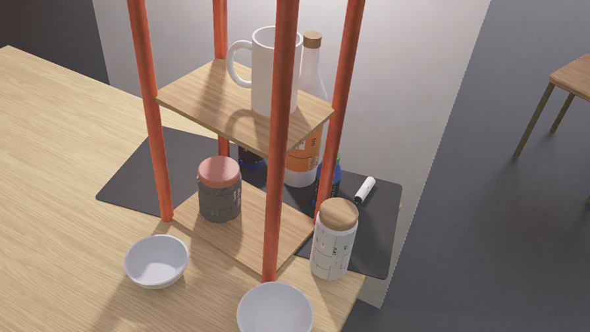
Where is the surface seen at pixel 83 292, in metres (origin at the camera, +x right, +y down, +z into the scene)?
(-0.321, 0.192, 0.715)

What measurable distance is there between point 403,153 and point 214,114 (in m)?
0.705

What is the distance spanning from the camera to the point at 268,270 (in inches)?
28.06

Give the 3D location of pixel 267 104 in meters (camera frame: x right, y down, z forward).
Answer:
(-0.037, -0.083, 0.636)

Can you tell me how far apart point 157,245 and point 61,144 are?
0.365m

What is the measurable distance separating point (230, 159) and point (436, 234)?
4.446 feet

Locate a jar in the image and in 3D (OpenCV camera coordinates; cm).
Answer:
[219, 189], at (-12.3, 3.8, 76.9)

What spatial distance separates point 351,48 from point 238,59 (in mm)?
751

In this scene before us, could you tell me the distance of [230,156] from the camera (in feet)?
3.196

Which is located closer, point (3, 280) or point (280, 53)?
point (280, 53)

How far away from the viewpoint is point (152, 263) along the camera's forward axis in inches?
29.91

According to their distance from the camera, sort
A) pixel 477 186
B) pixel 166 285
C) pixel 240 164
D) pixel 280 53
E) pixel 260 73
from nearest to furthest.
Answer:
1. pixel 280 53
2. pixel 260 73
3. pixel 166 285
4. pixel 240 164
5. pixel 477 186

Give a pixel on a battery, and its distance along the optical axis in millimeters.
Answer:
[364,190], 903 millimeters

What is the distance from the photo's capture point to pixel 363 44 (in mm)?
1106

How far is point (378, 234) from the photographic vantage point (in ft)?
2.776

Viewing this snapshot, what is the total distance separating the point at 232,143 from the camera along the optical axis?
1005 millimetres

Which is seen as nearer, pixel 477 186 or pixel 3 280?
pixel 3 280

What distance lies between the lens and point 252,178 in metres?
0.930

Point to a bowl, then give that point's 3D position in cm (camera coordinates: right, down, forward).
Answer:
(156, 261), at (-22.4, 15.4, 76.3)

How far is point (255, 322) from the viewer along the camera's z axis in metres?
0.696
